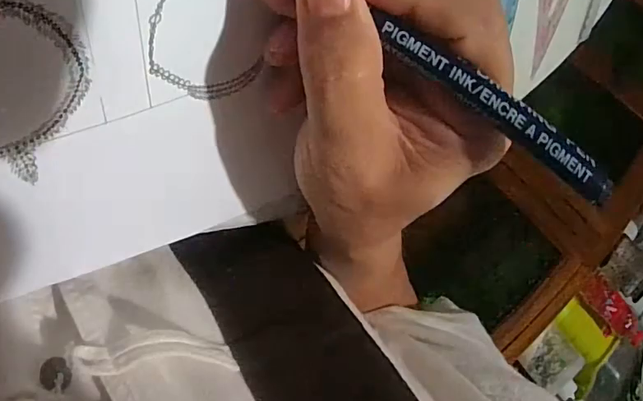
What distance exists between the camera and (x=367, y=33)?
0.441 ft

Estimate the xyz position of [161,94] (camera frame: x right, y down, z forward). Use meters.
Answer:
(-0.053, -0.035, 0.160)

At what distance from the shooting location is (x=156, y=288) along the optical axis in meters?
0.225

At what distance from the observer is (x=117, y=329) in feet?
0.646

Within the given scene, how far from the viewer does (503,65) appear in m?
0.138

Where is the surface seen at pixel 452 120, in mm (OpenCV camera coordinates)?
(41, -22, 152)

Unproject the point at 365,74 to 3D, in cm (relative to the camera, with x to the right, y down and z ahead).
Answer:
(1.3, -3.4, 13.8)

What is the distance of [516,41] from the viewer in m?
0.311

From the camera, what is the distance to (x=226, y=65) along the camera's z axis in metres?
0.168

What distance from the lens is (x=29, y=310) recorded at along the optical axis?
189 millimetres

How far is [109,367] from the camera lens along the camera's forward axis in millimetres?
178

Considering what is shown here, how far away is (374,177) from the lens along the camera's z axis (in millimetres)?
164
